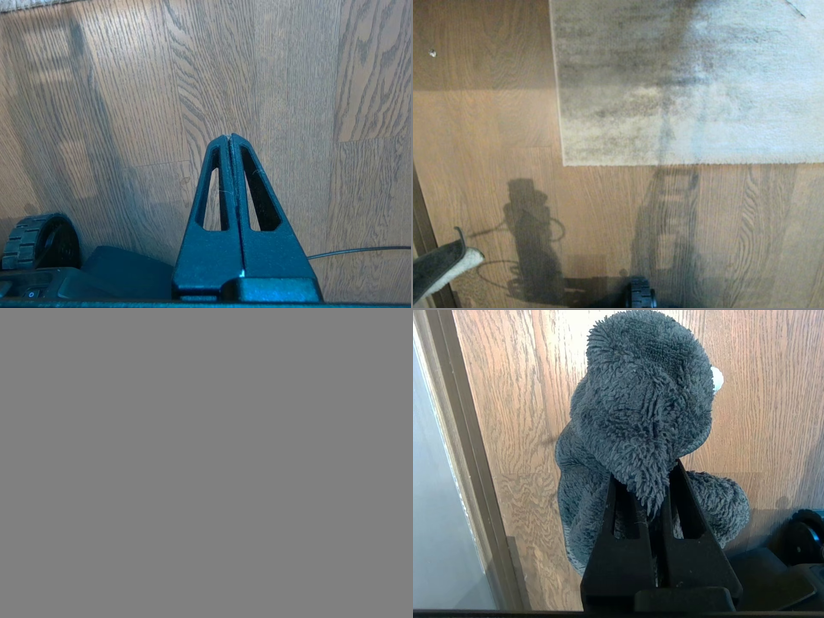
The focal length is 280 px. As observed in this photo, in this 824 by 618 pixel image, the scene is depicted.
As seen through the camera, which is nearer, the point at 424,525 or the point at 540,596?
the point at 424,525

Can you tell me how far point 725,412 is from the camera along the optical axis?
0.468m

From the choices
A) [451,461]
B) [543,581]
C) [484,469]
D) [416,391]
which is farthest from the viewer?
[543,581]

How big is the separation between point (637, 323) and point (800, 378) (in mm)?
447

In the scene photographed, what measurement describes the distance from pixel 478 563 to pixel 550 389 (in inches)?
13.22

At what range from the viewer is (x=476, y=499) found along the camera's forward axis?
477 millimetres

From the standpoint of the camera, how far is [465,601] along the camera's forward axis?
1.525 feet

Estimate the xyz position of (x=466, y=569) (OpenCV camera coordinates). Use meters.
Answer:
(-0.256, 0.179, 0.471)

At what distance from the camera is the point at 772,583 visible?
386 millimetres

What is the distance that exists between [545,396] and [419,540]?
0.899ft

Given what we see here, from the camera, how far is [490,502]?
520 millimetres

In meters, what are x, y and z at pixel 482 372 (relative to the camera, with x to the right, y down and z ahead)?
(-0.216, -0.146, 0.449)

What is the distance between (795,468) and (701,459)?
0.175 metres

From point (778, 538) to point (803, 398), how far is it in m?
0.281

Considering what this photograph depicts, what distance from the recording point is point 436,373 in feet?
1.277

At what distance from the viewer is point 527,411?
1.556 feet

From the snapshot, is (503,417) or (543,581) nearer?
(503,417)

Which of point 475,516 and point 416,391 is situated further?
point 475,516

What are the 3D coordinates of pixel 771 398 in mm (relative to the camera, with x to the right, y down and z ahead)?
(251, -107, 456)

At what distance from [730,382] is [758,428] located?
0.317 feet

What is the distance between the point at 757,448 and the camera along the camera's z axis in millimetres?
492

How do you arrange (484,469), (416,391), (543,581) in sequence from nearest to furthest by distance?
1. (416,391)
2. (484,469)
3. (543,581)

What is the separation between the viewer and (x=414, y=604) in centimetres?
36.3
